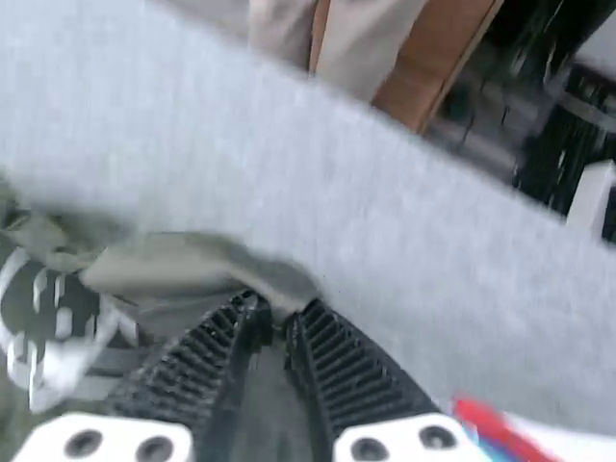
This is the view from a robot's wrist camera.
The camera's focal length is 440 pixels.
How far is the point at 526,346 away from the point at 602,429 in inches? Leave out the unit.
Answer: 2.8
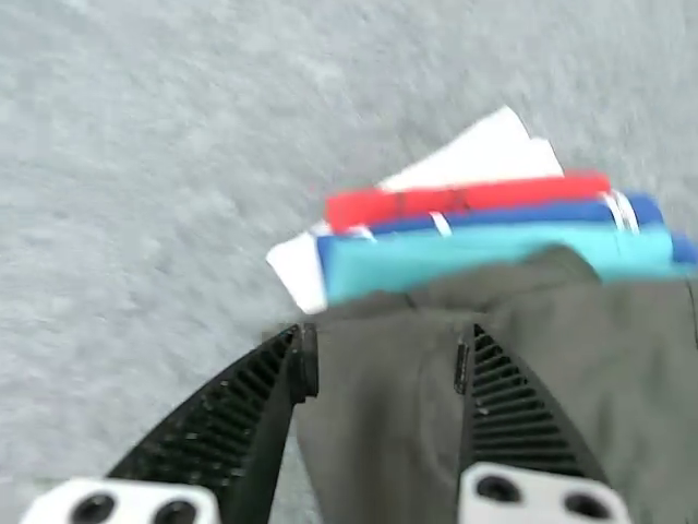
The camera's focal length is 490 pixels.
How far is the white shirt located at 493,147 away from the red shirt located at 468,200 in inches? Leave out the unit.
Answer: 1.9
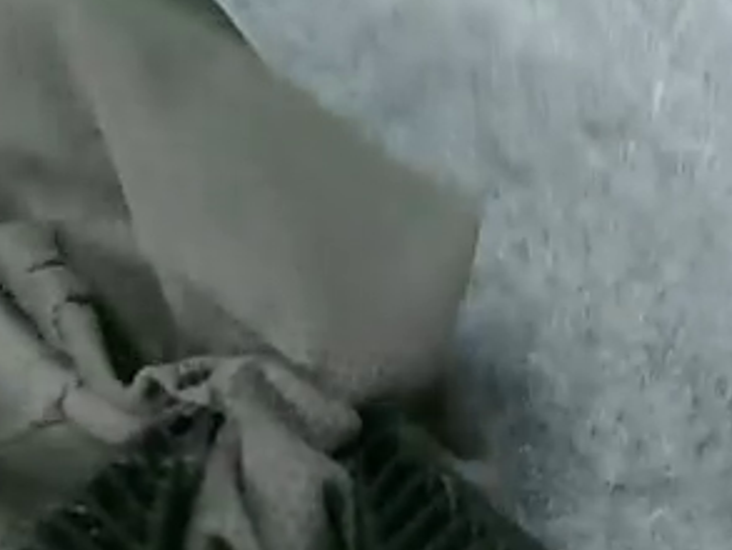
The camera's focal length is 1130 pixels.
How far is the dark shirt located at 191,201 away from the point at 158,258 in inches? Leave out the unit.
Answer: 0.3
